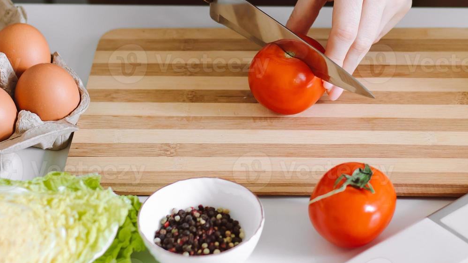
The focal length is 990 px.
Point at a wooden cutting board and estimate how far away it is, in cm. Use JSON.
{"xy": [275, 152], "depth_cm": 80.2}
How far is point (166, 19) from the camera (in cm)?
99.1
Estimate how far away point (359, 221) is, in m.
0.69
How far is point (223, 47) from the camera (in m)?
0.93
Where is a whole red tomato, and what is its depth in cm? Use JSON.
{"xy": [352, 204], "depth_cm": 69.3}
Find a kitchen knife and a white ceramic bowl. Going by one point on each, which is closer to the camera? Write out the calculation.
Kitchen knife: pixel (255, 22), depth ≈ 86.6 cm
White ceramic bowl: pixel (207, 198), depth ≈ 72.0 cm
Depths: 72.0 < 86.6
Answer: white ceramic bowl
